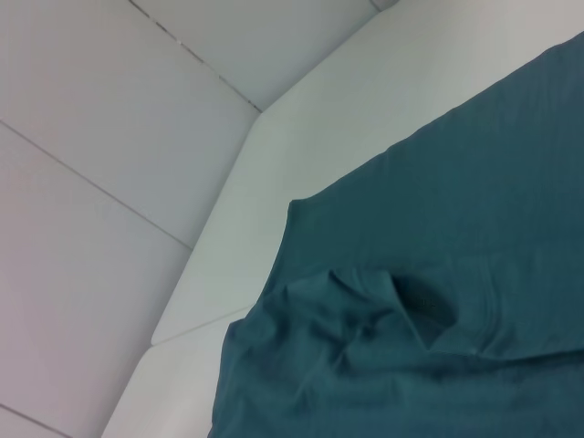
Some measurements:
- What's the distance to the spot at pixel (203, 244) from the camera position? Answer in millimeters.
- In this image, the depth of the spot at pixel (203, 244) is roughly 1038 millimeters.
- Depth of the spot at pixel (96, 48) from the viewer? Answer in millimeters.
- The depth of the spot at pixel (96, 48) is 1045 millimeters.
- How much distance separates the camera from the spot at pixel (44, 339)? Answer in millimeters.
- Seen from the camera, the spot at pixel (44, 339) lies at a depth of 887 millimeters.
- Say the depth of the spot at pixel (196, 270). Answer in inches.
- The z-distance from the camera to the spot at pixel (196, 270) is 38 inches.
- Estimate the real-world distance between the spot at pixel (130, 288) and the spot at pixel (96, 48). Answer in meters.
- The straight-line distance between the spot at pixel (130, 288) and the spot at pixel (96, 48) is 0.45 meters.
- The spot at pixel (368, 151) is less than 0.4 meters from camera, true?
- No
